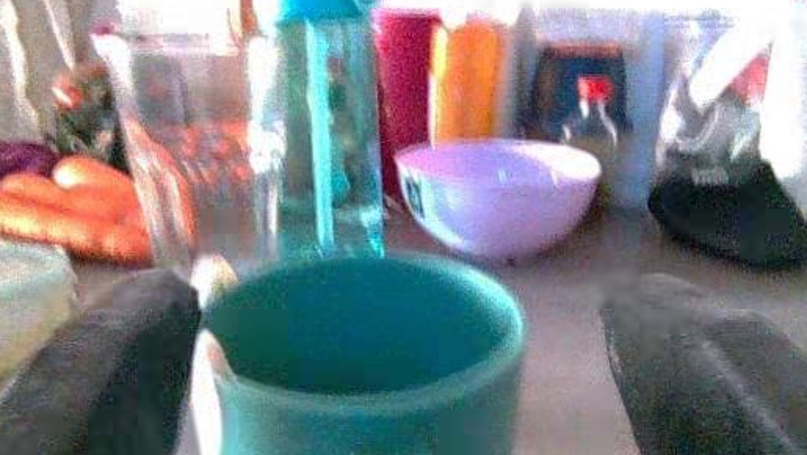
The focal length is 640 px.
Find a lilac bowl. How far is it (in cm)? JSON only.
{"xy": [499, 198], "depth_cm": 39.1}
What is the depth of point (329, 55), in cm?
35.4
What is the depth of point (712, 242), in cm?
43.2
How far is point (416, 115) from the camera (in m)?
0.534
